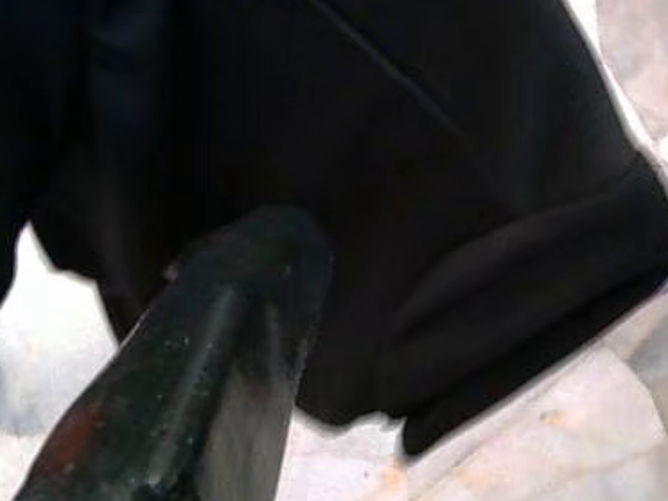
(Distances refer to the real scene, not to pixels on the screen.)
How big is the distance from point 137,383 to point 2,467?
2.761 ft

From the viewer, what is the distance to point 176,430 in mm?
60

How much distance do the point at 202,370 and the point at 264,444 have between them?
0.052 ft

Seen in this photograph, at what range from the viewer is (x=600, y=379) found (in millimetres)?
957

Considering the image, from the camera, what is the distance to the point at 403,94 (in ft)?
0.46

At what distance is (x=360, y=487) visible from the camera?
2.832ft

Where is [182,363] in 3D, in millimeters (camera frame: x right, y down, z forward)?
(-13, 10, 64)

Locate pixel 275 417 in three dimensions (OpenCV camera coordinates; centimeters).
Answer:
(-0.6, 1.8, 7.8)

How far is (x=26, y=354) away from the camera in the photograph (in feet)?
2.75

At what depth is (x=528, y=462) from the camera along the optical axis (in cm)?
90.7

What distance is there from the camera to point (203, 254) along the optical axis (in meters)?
0.08

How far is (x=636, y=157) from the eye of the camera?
132 mm

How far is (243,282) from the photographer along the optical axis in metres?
0.07

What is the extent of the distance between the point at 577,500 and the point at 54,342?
65.4cm

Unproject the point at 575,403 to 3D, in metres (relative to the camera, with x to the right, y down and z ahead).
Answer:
(0.318, 0.200, 0.941)
